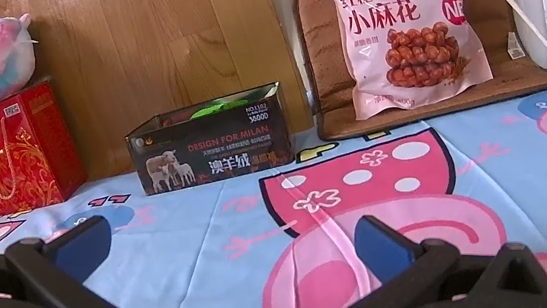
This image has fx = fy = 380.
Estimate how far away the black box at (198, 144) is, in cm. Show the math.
Actual size ≈ 20.1 cm
Opposite edges: (133, 162), (285, 122)
Size in the image = sqrt((285 - 133)^2 + (162 - 122)^2) = 157 px
Depth = focal length * actual size / size in the image = 380 * 20.1 / 157 = 48.6 cm
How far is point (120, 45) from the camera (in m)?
0.59
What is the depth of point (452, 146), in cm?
32.8
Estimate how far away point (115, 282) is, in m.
0.31
